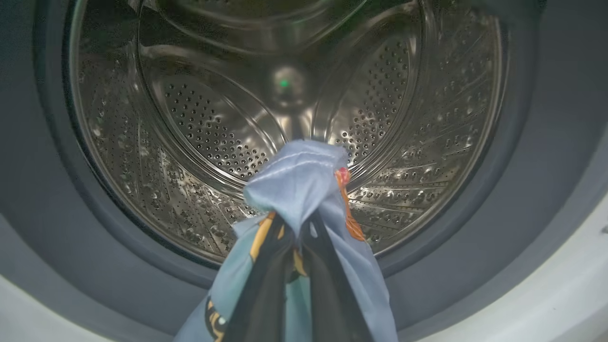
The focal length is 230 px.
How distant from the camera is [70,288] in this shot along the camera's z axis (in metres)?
0.119

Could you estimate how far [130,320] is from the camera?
141 mm

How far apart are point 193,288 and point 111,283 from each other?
65 mm

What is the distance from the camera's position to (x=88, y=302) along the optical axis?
125 mm

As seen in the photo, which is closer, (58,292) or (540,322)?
(58,292)

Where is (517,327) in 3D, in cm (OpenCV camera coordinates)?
(16.3, 12.2, 16.7)

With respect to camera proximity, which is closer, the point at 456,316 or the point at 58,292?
the point at 58,292

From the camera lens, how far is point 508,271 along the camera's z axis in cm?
13.9

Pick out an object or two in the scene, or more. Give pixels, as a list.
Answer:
- clothes [299,185]

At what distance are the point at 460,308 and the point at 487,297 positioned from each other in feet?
0.064

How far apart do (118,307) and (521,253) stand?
0.245 metres

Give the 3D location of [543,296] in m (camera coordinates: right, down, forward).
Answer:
(0.167, 0.090, 0.152)

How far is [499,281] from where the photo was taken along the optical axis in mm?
143

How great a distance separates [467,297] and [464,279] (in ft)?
0.038

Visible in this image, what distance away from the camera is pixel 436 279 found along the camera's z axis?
176 millimetres

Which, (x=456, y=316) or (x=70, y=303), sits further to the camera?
(x=456, y=316)

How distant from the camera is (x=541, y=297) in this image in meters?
0.153

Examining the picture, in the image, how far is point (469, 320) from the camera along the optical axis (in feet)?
0.515
